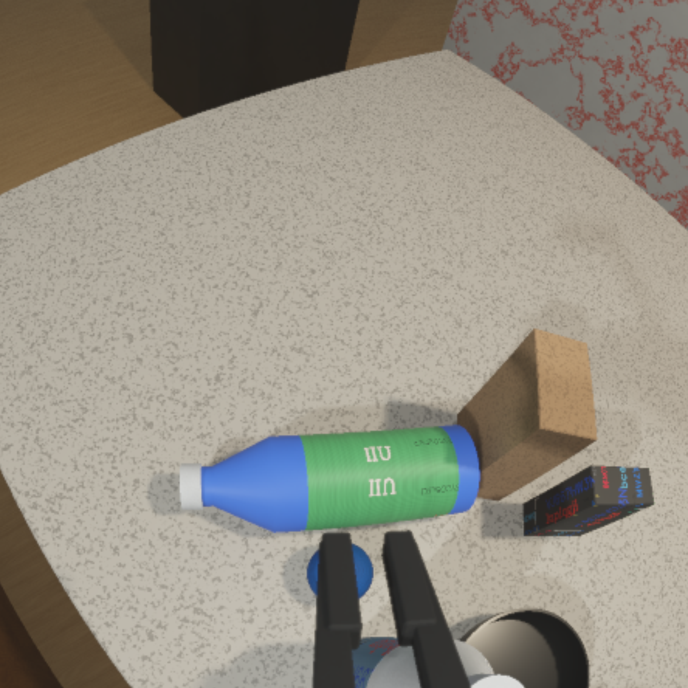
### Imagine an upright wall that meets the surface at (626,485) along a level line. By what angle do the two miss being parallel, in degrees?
90 deg

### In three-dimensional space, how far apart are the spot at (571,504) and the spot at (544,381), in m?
0.100 metres

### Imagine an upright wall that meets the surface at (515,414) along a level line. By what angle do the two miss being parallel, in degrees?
0 deg

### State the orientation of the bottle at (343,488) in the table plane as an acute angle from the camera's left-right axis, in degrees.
8 deg

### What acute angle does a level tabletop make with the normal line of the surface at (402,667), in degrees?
24 deg

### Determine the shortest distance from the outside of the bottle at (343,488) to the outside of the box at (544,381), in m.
0.006 metres

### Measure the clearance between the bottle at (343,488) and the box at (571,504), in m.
0.064 metres

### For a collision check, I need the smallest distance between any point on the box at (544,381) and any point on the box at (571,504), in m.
0.022 metres

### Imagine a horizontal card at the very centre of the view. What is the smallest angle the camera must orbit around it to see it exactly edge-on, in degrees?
56 deg

